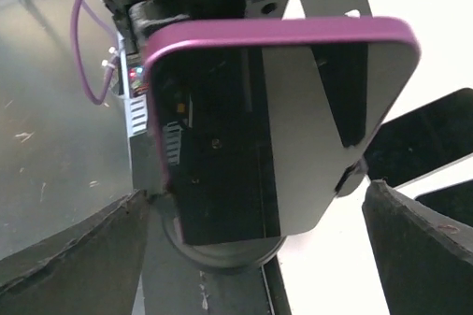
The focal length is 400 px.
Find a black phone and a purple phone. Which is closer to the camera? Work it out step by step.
Black phone: pixel (451, 128), depth ≈ 42.1 cm
Purple phone: pixel (273, 91), depth ≈ 10.6 cm
Compare the depths: 10.6 < 42.1
Answer: purple phone
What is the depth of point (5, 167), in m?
0.535
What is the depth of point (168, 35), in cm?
9.2
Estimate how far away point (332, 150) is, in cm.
14.0
